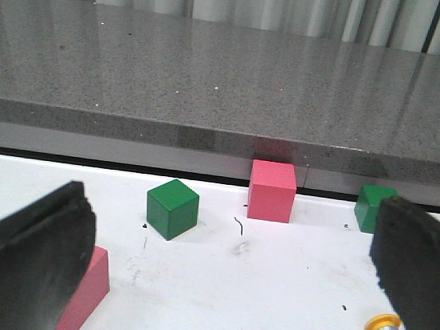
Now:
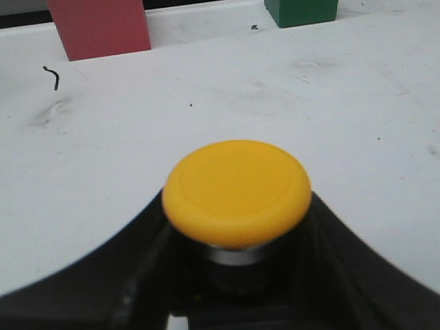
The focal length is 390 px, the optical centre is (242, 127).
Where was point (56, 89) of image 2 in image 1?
[241, 234]
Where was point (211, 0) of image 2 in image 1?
[323, 196]
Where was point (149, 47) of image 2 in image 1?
[287, 222]
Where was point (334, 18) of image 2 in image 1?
hidden
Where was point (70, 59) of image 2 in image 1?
[247, 217]
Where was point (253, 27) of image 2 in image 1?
[345, 226]
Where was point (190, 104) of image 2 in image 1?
[307, 267]
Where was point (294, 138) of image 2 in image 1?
[357, 306]
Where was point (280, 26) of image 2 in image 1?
[361, 230]
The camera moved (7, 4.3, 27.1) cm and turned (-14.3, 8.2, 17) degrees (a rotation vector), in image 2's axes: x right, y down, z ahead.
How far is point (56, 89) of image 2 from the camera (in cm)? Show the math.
Match in image 1: (241, 234)
Lens distortion: small
Without the rotation = (241, 234) rotated by (14.3, -8.2, -17) degrees = (203, 140)
Disparity in x = 203 - 56 = 147 px
Pixels from centre = 203 - 242 = -39 px
Depth = (focal length * move right - pixels from centre * move ahead) / disparity = (390 * 7 - (-39) * 27.1) / 147 = (2730 - (-1056.9)) / 147 = 3786.9 / 147 = 25.8 cm
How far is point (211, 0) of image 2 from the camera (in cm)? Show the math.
Match in image 1: (323, 196)
Lens distortion: small
Without the rotation = (323, 196) rotated by (14.3, -8.2, -17) degrees = (268, 81)
Disparity in y = 81 - 0 = 81 px
Pixels from centre = 81 - 127 = -46 px
Depth = (focal length * move down - pixels from centre * move ahead) / disparity = (390 * 4.3 - (-46) * 27.1) / 81 = (1677 - (-1246.6)) / 81 = 2923.6 / 81 = 36.1 cm
